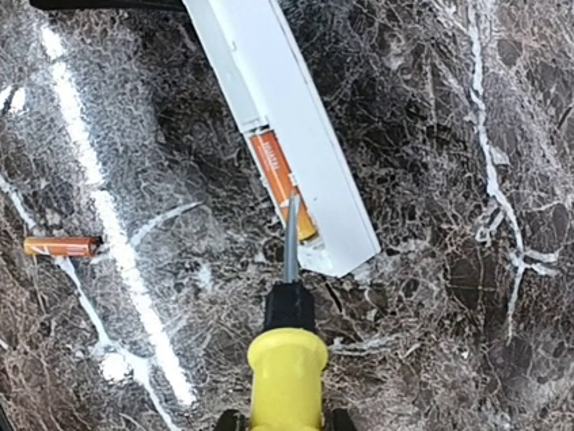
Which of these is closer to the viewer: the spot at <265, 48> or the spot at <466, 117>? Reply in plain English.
In the depth comparison of the spot at <265, 48> and the spot at <466, 117>, the closer one is the spot at <265, 48>.
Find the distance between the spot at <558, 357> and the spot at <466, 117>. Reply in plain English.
The distance separating the spot at <558, 357> and the spot at <466, 117> is roughly 15.2 cm.
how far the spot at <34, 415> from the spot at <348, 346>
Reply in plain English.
Taking depth into account, the spot at <34, 415> and the spot at <348, 346> are 20.1 cm apart.
